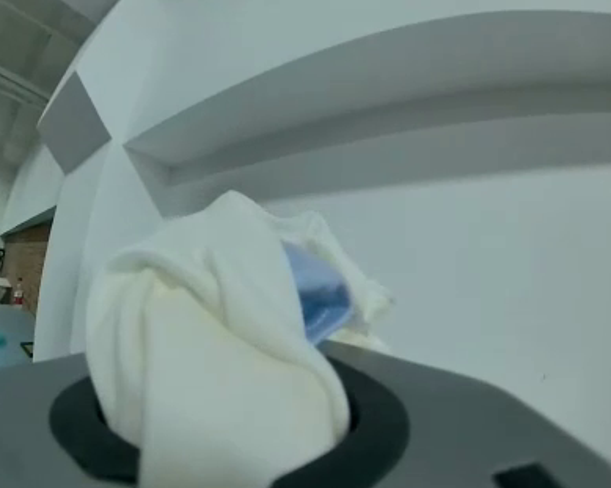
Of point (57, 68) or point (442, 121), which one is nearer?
point (442, 121)

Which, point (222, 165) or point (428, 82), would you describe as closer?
point (428, 82)

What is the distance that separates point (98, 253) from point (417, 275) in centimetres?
58.3

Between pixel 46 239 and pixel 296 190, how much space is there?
1.76m

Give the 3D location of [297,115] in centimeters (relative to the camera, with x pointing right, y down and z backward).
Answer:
(-0.4, -23.5, -40.7)

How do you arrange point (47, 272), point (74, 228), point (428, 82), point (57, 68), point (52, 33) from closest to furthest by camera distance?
point (428, 82), point (74, 228), point (47, 272), point (52, 33), point (57, 68)

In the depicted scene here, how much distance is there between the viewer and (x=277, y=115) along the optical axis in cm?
40.1

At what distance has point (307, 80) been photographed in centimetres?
32.4

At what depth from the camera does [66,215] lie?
428mm

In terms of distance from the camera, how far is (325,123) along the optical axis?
1.412 feet

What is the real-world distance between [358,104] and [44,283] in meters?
0.93

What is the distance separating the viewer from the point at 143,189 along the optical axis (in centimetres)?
48.5

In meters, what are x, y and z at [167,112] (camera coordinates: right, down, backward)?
(-0.255, -0.260, -0.364)

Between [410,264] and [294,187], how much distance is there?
0.23 m

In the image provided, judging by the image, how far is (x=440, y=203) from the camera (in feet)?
1.15

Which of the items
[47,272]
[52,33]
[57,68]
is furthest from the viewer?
[57,68]

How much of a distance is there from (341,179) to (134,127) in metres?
0.47

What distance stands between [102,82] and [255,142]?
41.9 centimetres

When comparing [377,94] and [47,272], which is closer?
[377,94]

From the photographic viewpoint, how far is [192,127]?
40.4 cm

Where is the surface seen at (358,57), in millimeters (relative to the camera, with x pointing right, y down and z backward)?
(91, -253, -286)

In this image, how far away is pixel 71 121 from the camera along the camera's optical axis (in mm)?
372

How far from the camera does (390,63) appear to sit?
299 millimetres
